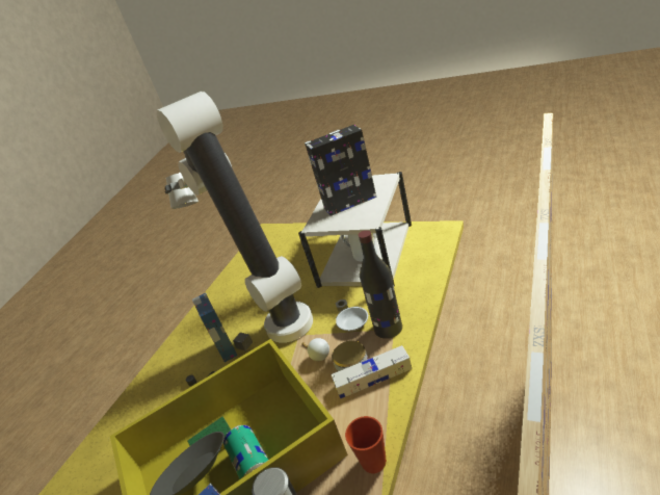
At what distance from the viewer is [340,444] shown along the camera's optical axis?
96.1 cm

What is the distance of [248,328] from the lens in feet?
4.60

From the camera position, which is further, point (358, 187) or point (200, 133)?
point (358, 187)

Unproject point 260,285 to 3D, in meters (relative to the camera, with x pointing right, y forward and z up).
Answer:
(-0.176, 1.215, -0.096)

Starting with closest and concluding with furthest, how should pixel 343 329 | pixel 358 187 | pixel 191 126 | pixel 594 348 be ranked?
pixel 191 126
pixel 343 329
pixel 358 187
pixel 594 348

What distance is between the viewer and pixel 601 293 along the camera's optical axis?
204.4cm

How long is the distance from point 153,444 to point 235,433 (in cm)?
21.8

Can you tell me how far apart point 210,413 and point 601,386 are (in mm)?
1366

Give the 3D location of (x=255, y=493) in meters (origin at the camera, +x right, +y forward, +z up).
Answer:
(-0.130, 0.835, -0.429)

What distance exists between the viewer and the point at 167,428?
109.1cm

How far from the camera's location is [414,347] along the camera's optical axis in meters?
1.18

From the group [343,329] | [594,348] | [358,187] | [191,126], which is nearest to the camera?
[191,126]

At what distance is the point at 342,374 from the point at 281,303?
26.7 centimetres

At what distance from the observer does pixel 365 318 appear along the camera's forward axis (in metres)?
1.29

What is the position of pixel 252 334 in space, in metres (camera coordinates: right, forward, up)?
(-0.224, 1.376, -0.250)

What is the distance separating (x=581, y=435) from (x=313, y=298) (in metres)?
1.00

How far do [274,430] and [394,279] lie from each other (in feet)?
1.84

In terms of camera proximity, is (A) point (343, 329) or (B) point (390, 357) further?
(A) point (343, 329)

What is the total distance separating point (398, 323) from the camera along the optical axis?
3.996 feet

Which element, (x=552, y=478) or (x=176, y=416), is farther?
(x=552, y=478)

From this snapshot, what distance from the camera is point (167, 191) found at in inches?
57.74

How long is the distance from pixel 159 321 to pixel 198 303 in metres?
1.57

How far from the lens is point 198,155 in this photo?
1.11 m
